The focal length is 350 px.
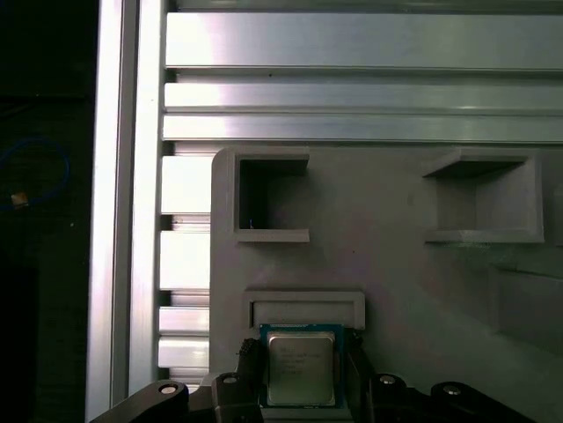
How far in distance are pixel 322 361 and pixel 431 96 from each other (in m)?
0.15

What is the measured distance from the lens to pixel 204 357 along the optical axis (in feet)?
0.60

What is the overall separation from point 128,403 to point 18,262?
120.6 centimetres

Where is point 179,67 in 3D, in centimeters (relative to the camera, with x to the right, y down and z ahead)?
(-5.5, -8.2, 19.1)

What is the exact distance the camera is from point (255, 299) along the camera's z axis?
166mm

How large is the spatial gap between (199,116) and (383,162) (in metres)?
0.10

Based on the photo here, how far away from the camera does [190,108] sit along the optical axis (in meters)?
0.19

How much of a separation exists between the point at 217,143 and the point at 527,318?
6.72 inches

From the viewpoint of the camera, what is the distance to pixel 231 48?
19.0 cm

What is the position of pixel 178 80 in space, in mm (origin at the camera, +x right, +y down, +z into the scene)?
(-57, -76, 193)

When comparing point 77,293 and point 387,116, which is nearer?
point 387,116

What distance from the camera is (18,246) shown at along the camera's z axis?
1047mm

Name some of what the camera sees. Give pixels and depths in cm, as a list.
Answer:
- cpu (300,367): 15.0 cm
- grey holder (396,263): 17.7 cm

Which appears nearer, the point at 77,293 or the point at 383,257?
the point at 383,257

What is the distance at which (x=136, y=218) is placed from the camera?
18.7cm

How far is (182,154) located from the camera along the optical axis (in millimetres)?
191

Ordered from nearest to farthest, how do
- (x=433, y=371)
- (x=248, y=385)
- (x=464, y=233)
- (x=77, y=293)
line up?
(x=248, y=385) < (x=464, y=233) < (x=433, y=371) < (x=77, y=293)

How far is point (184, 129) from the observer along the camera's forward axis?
19.0 cm
